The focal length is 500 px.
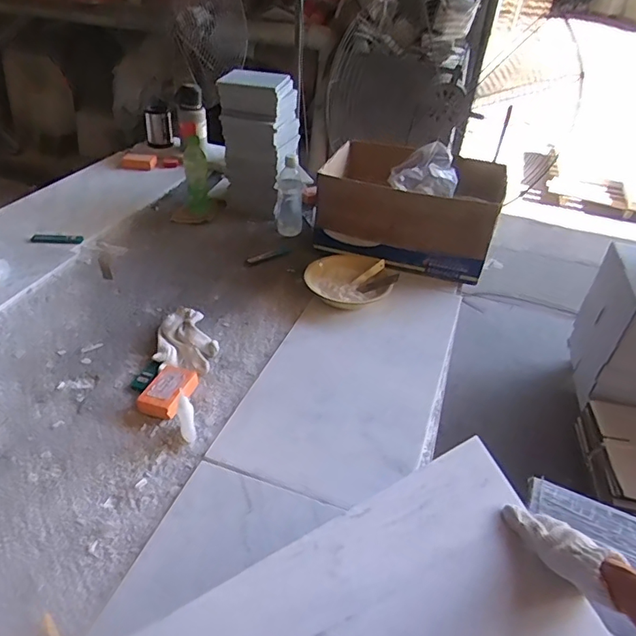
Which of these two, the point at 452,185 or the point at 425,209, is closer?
the point at 425,209

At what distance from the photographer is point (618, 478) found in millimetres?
1491

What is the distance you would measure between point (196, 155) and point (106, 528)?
998 mm

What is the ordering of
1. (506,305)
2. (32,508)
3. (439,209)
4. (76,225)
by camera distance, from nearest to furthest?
(32,508) < (439,209) < (76,225) < (506,305)

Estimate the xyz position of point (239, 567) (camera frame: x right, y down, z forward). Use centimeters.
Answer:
(-9.5, 30.5, 61.6)

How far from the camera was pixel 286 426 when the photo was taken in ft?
2.722

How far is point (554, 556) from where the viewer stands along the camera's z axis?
54.3cm

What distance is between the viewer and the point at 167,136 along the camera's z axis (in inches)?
69.13

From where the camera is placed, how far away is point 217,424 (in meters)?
0.838

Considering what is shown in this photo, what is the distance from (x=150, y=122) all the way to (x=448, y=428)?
161.9cm

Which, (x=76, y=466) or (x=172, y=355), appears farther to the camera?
(x=172, y=355)

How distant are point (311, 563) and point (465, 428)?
5.639 feet

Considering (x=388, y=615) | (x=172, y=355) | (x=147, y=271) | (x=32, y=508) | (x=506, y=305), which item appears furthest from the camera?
(x=506, y=305)

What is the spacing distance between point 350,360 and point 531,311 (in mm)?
1763

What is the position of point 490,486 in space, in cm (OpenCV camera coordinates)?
(21.1, 20.6, 61.5)

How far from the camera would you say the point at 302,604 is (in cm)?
47.7

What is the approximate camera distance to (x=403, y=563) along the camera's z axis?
1.731 feet

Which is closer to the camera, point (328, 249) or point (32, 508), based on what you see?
point (32, 508)

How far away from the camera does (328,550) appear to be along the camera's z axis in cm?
51.4

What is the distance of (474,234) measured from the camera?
108.8cm

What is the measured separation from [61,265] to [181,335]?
433 millimetres

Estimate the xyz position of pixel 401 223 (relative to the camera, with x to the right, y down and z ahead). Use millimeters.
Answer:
(180, -204, 1088)

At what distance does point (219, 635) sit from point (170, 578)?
0.165 m
